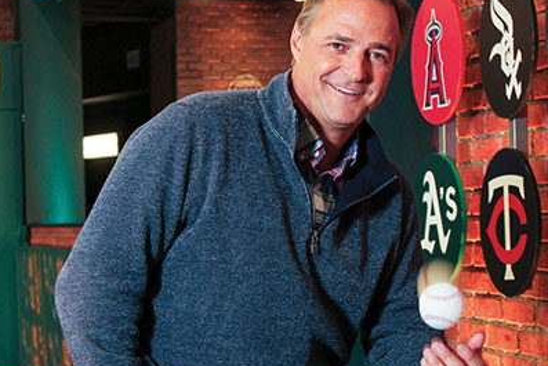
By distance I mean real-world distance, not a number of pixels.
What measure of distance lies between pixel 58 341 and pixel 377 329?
515 cm

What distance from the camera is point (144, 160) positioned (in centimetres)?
204

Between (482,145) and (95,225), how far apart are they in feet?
5.91

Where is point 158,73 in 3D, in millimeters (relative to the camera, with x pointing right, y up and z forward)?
(-1641, 1545, 15287)

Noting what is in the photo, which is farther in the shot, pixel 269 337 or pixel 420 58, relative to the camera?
pixel 420 58

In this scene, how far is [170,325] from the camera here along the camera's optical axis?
6.89ft

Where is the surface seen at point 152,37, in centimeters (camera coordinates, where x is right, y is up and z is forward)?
(-175, 210, 1561)

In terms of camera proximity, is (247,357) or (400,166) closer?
(247,357)

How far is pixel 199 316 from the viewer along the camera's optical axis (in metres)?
2.09

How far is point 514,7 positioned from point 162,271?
5.14ft

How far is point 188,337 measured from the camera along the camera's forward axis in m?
2.09

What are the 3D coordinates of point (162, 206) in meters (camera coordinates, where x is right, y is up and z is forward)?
(-0.21, -0.04, 2.04)

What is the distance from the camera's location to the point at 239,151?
215cm

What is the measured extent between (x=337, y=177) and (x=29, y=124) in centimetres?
766

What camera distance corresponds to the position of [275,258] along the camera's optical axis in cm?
212

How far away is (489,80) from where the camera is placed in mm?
3316

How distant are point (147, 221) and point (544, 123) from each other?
155 centimetres

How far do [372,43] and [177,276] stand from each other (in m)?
0.61

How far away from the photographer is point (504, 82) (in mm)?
3229

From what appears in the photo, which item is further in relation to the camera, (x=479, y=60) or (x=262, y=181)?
(x=479, y=60)

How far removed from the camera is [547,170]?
312cm
